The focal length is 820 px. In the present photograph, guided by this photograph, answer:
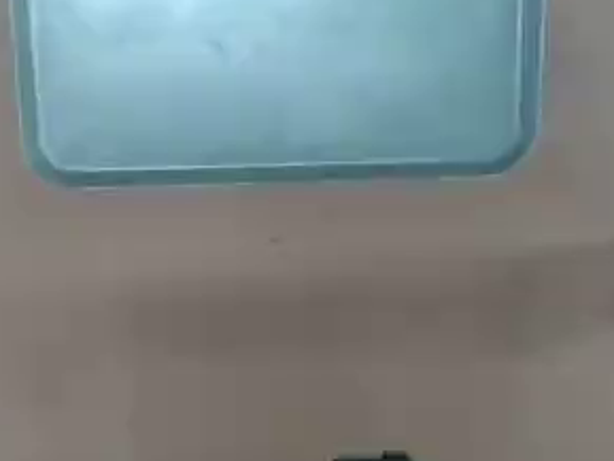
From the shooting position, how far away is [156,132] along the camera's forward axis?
55.6cm

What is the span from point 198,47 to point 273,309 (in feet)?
0.626

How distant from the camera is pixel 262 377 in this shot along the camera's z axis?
60.2cm

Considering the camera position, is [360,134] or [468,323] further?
[468,323]

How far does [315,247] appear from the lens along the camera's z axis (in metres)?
0.585

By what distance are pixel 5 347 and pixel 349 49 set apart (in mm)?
324

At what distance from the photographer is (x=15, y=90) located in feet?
1.780

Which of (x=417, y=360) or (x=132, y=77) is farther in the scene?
(x=417, y=360)

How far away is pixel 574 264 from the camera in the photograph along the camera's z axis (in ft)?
1.984

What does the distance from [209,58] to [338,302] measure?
7.66 inches

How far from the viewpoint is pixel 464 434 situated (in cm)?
62.6

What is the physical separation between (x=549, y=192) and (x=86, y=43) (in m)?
0.334

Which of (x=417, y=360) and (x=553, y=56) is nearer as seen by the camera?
(x=553, y=56)

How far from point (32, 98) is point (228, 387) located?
0.818 feet

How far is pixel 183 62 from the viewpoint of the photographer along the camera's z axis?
0.548 meters

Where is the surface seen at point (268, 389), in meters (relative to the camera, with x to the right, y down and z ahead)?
(-0.029, 0.116, 0.605)

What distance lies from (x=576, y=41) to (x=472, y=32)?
0.071m

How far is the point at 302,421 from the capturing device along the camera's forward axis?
613mm

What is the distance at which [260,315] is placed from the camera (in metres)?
0.592

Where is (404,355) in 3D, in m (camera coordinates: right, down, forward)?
(0.069, 0.090, 0.608)

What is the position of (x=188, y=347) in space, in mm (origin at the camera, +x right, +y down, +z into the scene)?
(-87, 85, 593)
